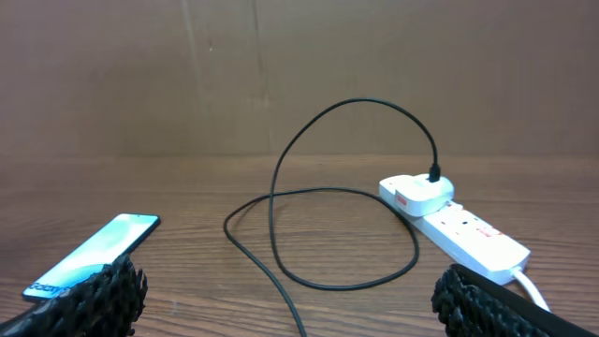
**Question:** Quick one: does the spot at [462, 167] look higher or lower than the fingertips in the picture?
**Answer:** In the picture, the spot at [462, 167] appears higher than the fingertips.

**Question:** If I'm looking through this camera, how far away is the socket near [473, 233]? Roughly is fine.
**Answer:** 0.34 meters.

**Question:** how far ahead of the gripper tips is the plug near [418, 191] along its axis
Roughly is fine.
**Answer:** Around 0.26 meters to go.

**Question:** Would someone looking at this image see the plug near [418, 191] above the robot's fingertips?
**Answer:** Yes.

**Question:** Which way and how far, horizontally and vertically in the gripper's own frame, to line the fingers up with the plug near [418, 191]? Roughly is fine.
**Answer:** The sideways and vertical offset from the gripper's axis to the plug near [418, 191] is 0.15 meters to the right and 0.11 meters down.

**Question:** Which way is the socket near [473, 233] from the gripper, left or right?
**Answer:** Right, no doubt.

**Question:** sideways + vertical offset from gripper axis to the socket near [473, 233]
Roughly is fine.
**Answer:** It's 0.20 meters to the right and 0.14 meters down in the gripper's frame.

